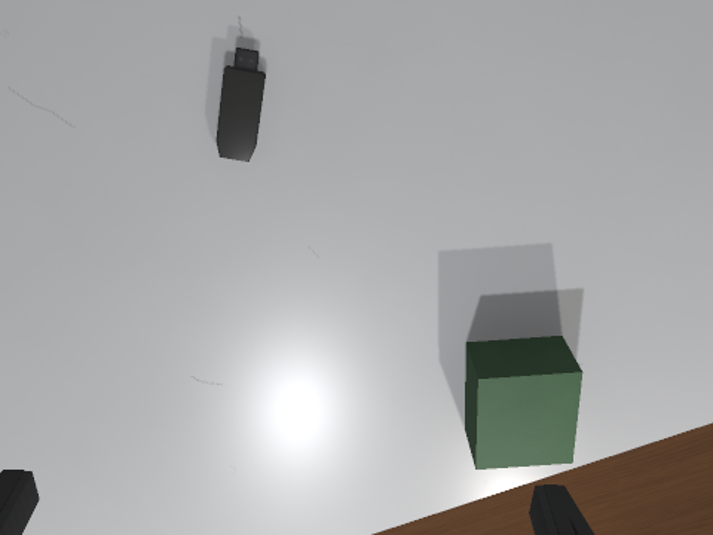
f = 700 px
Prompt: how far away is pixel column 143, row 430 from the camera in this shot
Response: 31.6 cm.

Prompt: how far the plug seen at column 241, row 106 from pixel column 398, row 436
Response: 16.8 cm.

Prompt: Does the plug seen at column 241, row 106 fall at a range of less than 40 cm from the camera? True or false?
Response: True.

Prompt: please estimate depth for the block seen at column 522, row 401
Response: 28.4 cm.

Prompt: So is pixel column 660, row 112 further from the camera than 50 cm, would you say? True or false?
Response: False.

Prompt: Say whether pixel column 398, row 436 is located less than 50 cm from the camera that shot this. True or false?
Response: True.

